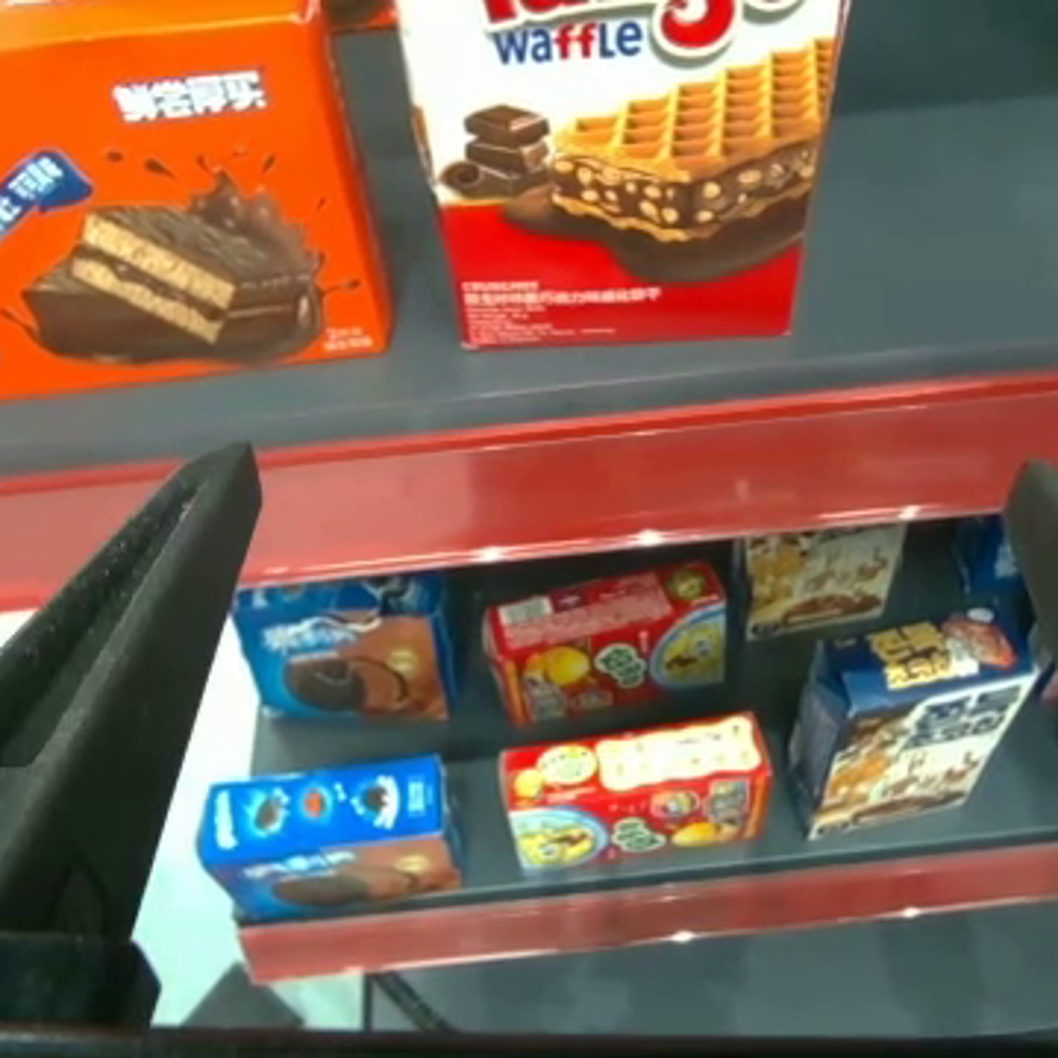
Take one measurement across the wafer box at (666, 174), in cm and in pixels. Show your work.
Actual size ≈ 8.7 cm
Opposite edges: (430, 174), (815, 174)
Size in pixels = 815 − 430 = 385 px
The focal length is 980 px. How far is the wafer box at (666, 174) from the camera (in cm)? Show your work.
Distance from the camera = focal length × actual size ÷ size in pixels = 980 × 8.7 ÷ 385 = 22.1 cm
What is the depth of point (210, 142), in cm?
20.8
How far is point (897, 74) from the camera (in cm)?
35.4
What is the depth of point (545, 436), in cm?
24.3
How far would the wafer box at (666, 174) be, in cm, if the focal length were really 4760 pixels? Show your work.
Distance from the camera = focal length × actual size ÷ size in pixels = 4760 × 8.7 ÷ 385 = 107.6 cm
